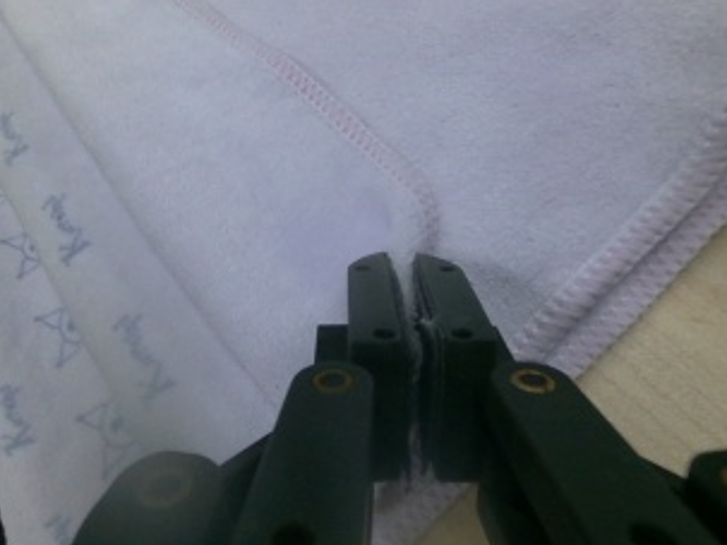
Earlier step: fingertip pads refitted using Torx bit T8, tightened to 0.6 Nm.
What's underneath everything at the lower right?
a light wood-look surface
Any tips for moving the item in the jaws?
Keep the pinch firm and lift slowly so the soft fabric doesn't slip or bunch up.
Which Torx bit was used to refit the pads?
The pads were refitted with a T8 bit.
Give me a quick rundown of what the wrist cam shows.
Black gripper jaws are closed on a fold of pale, soft fabric with pink stitching. A strip printed with blue-grey stars and lettering runs along the left side. Light wood-look surface shows at the lower right.
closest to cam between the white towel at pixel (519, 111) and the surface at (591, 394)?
the surface at (591, 394)
